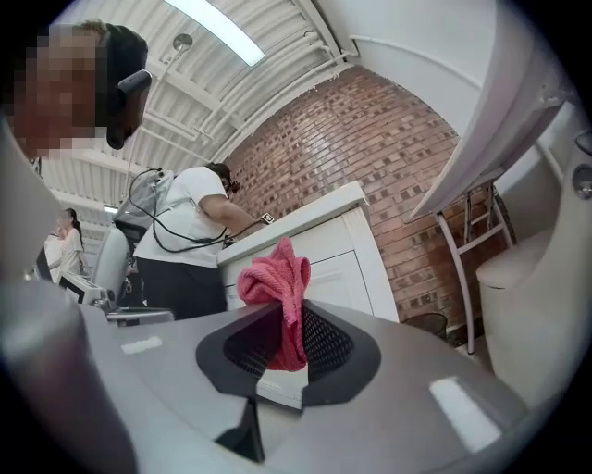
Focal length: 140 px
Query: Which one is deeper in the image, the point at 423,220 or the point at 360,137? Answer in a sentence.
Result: The point at 360,137 is farther.
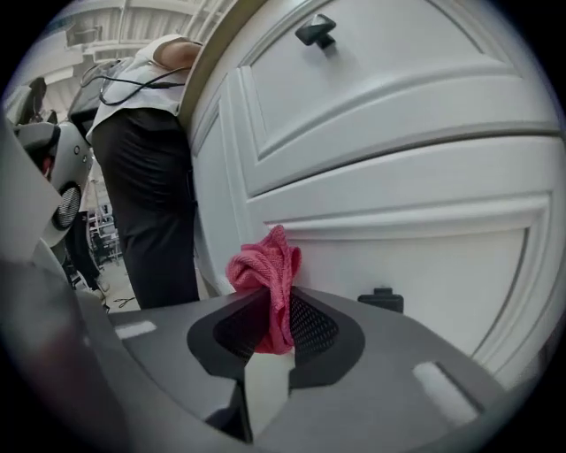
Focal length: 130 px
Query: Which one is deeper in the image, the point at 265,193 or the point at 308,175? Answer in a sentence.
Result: The point at 265,193 is farther.
